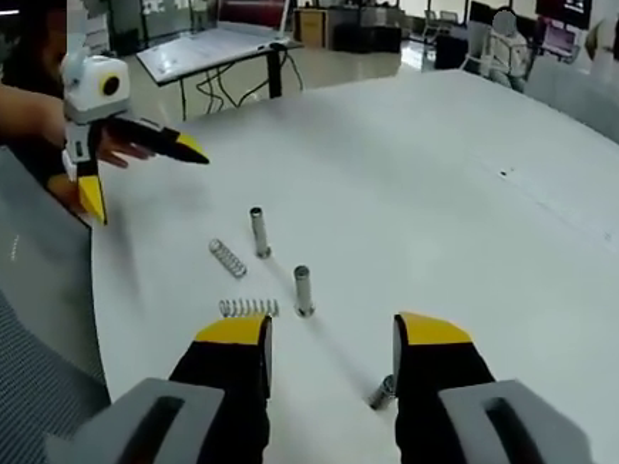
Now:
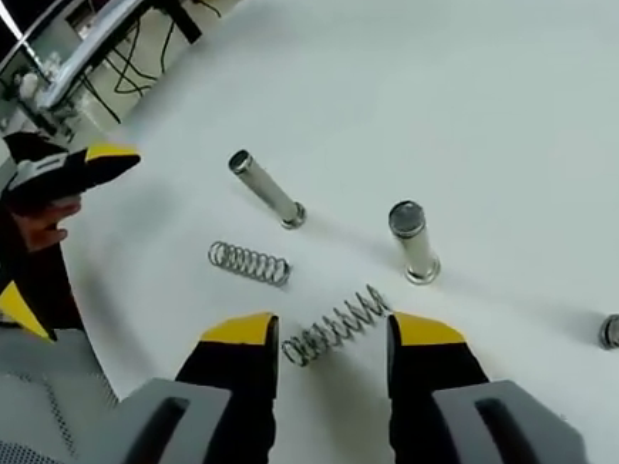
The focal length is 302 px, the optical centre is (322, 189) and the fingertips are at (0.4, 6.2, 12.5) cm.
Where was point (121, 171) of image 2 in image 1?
[189, 160]
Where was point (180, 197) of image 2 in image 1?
[209, 201]
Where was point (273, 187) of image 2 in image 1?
[262, 233]
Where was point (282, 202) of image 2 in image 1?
[262, 242]
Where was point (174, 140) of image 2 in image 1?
[223, 161]
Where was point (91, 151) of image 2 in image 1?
[182, 137]
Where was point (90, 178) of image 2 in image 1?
[167, 149]
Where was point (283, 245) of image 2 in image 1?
[250, 261]
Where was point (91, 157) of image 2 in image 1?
[180, 140]
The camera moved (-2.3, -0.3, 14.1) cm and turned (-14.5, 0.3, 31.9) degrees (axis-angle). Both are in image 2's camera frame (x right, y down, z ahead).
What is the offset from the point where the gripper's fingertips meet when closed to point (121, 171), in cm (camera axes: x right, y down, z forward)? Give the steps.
Same point in image 1: (189, 160)
Lens distortion: too large to triangulate
Depth by eye ≈ 20.0 cm
Right of the camera ≈ -15.8 cm
Down from the camera ≈ -1.4 cm
From the fingertips = (right, down, depth) - fingertips = (-15.8, -1.4, 20.0) - (0.4, 6.2, 12.5) = (-16.2, -7.6, 7.5) cm
If I closed now, would that point be between the fingertips? no
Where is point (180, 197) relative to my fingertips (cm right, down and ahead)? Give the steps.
Same point in image 1: (209, 201)
Lens distortion: too large to triangulate
Depth by eye ≈ 23.7 cm
Right of the camera ≈ -12.1 cm
Down from the camera ≈ 0.7 cm
From the fingertips = (right, down, depth) - fingertips = (-12.1, 0.7, 23.7) - (0.4, 6.2, 12.5) = (-12.5, -5.5, 11.2) cm
If I closed now, would that point be between the fingertips? no
